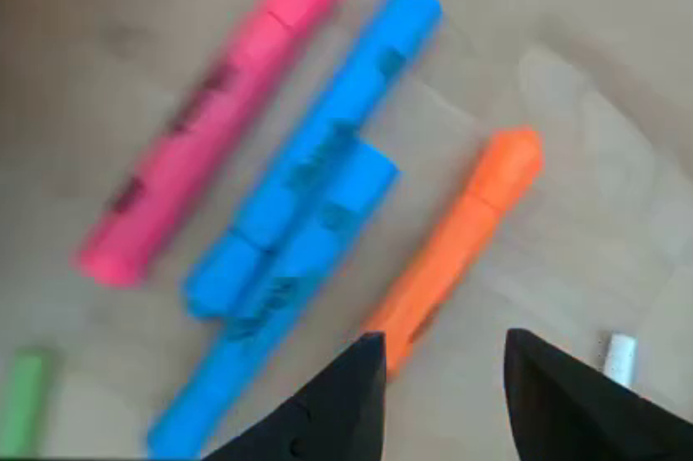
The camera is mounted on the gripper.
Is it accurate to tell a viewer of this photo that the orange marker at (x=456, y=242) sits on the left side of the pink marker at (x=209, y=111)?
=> No
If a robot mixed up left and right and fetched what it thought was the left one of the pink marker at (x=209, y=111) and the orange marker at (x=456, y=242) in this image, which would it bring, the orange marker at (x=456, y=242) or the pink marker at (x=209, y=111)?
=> The orange marker
